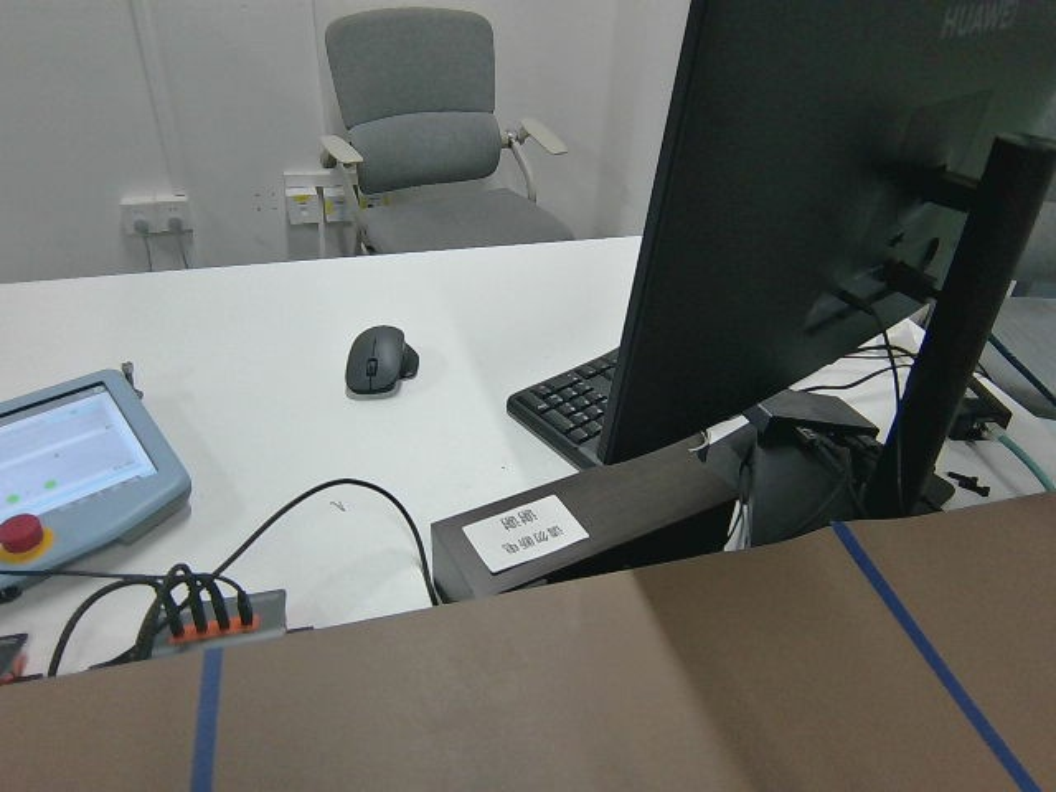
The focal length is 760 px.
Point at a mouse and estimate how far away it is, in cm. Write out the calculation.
Location: (383, 358)
Edge pixels: (348, 359), (418, 359)
Size in the image = 418 − 348 = 70 px
Actual size ≈ 7.5 cm
Depth = focal length × actual size / size in the image = 760 × 7.5 / 70 = 81.4 cm
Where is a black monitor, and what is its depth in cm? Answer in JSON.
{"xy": [830, 122], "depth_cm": 43.8}
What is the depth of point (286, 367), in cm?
83.0
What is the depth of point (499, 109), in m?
2.24
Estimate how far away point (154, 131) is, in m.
2.01
